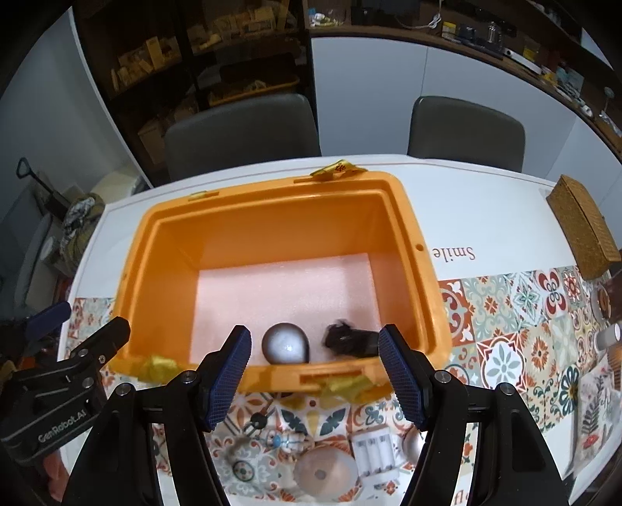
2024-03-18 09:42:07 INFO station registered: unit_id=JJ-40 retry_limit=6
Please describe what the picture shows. A pair of black gripper fingers with blue tips reaches toward an orange bin holding a silver rounded object and a dark object, on a white table partly covered with a tile-patterned cloth.
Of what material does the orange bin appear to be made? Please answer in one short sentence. The orange bin appears to be made of plastic.
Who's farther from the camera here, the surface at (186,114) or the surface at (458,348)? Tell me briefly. It's the surface at (186,114).
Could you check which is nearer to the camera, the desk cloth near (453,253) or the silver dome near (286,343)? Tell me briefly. Pretty sure it's the silver dome.
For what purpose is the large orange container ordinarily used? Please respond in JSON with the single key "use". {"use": "storing or carrying items"}
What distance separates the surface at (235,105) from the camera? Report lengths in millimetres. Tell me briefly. Approximately 441 mm.
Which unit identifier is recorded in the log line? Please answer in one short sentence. The recorded unit identifier is JJ-40.
